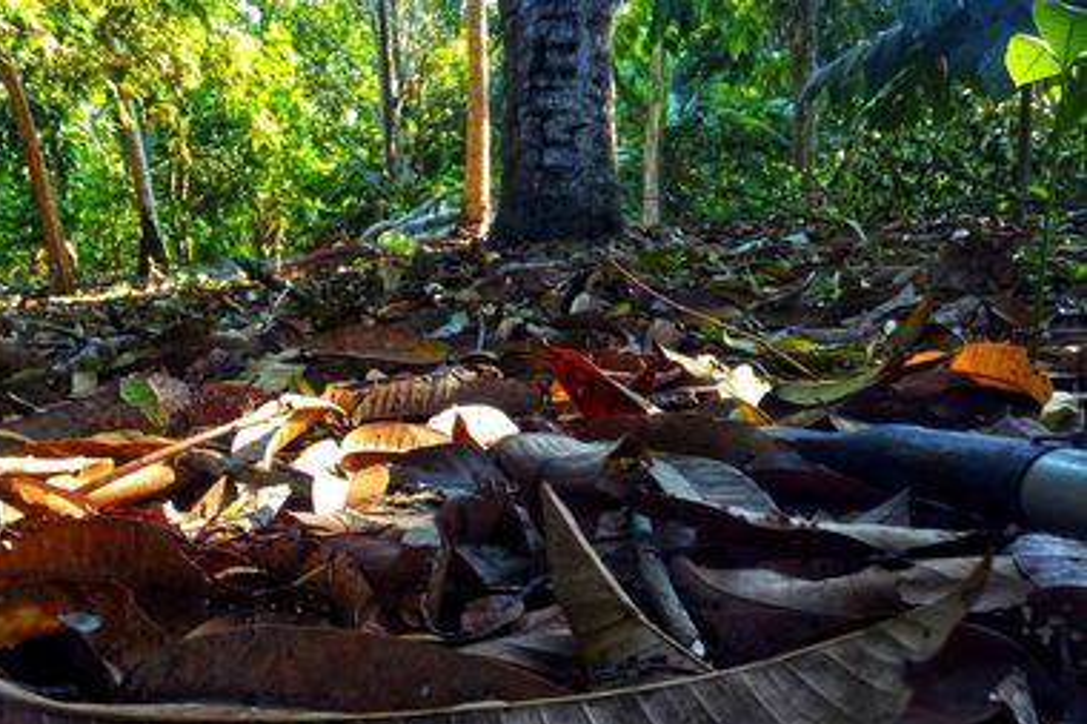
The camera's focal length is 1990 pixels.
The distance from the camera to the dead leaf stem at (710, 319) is 1.7 m.
